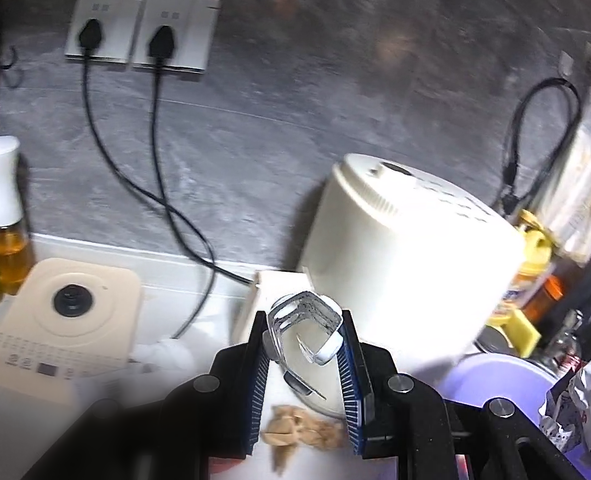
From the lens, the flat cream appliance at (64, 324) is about 31.5 centimetres away.
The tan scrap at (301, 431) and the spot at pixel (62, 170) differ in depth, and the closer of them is the tan scrap at (301, 431).
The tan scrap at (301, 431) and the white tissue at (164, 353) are 16.9 centimetres apart.
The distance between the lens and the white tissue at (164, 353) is 33.6 centimetres.
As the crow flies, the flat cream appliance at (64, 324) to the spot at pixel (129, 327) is 8.1 centimetres.
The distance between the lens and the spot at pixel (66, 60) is 28.9 centimetres.
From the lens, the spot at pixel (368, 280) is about 27.2 centimetres away.
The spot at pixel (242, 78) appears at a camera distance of 35.5 centimetres.
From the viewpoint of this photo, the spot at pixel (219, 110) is 36.9 centimetres away.
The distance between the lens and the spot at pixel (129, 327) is 35.0 centimetres.
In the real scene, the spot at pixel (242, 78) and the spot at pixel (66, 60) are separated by 22.2 centimetres, point to point.
